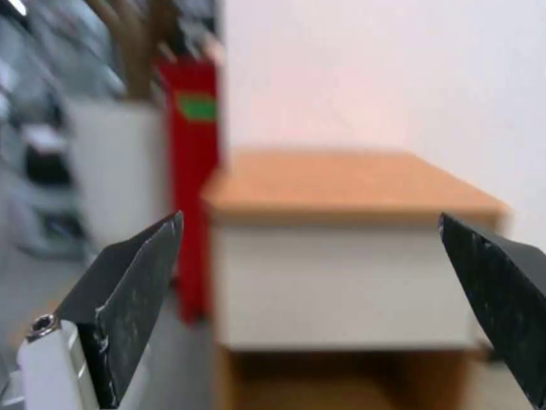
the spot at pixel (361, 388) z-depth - 0.662 metres.
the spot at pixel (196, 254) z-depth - 0.905 metres.
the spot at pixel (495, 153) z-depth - 0.691 metres.
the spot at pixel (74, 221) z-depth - 1.263 metres.
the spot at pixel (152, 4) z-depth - 0.956 metres.
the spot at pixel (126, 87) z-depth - 1.036 metres.
